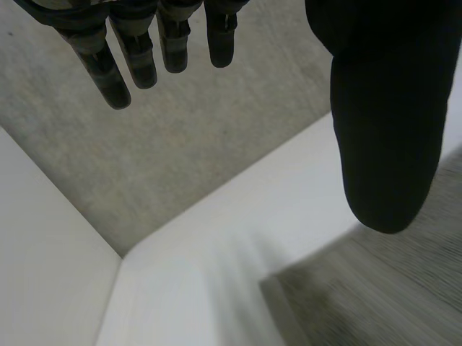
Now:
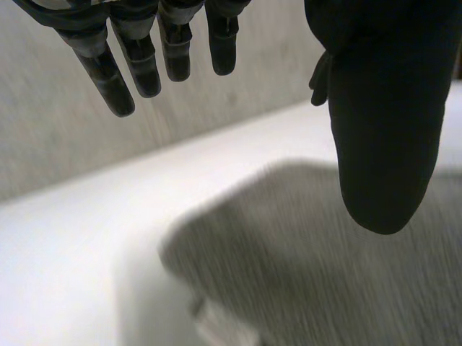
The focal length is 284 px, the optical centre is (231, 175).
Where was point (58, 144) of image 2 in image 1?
[231, 136]
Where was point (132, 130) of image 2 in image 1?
[289, 106]
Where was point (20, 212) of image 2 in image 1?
[222, 203]
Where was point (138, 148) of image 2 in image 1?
[297, 122]
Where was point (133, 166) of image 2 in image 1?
[301, 140]
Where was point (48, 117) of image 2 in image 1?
[218, 114]
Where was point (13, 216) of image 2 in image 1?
[219, 207]
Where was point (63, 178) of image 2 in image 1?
[240, 167]
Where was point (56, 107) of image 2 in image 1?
[223, 103]
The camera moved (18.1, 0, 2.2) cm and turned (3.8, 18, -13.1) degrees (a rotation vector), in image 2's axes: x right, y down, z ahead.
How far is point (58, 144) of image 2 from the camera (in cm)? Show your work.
Match in image 1: (231, 136)
Lens distortion: small
With the camera's turn undone = (231, 136) rotated by (-3.8, -18, 13.1) degrees = (147, 144)
Disparity in x = 147 − 58 = 89 px
Pixels from centre = 147 − 231 = -84 px
Depth = (focal length × move right − pixels from centre × move ahead) ÷ disparity = (284 × 18.1 − (-84) × 2.2) ÷ 89 = (5140.4 − (-184.8)) ÷ 89 = 5325.2 ÷ 89 = 59.8 cm
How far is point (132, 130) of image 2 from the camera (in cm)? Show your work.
Match in image 1: (289, 106)
Lens distortion: small
With the camera's turn undone = (289, 106) rotated by (-3.8, -18, 13.1) degrees = (211, 131)
Disparity in x = 211 − 132 = 79 px
Pixels from centre = 211 − 231 = -20 px
Depth = (focal length × move right − pixels from centre × move ahead) ÷ disparity = (284 × 18.1 − (-20) × 2.2) ÷ 79 = (5140.4 − (-44)) ÷ 79 = 5184.4 ÷ 79 = 65.6 cm
